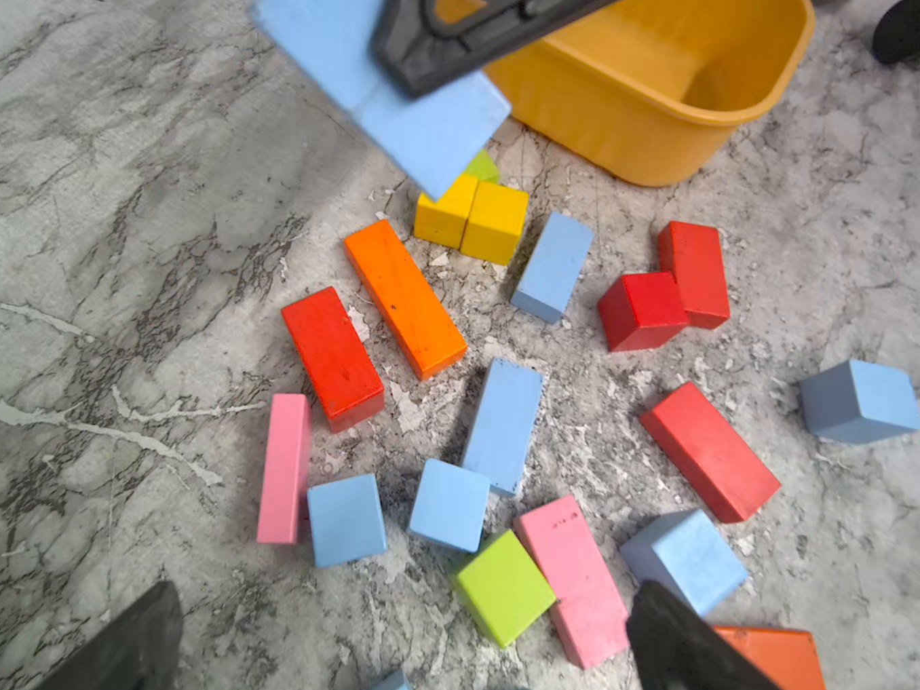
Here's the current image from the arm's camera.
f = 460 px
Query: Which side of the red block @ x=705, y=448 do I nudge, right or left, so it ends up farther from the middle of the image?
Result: left
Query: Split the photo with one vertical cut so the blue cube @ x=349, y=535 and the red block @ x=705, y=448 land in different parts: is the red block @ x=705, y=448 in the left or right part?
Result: right
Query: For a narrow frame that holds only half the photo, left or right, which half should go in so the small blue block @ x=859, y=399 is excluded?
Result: left
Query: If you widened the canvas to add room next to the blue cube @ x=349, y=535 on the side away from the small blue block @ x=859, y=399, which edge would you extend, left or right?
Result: left
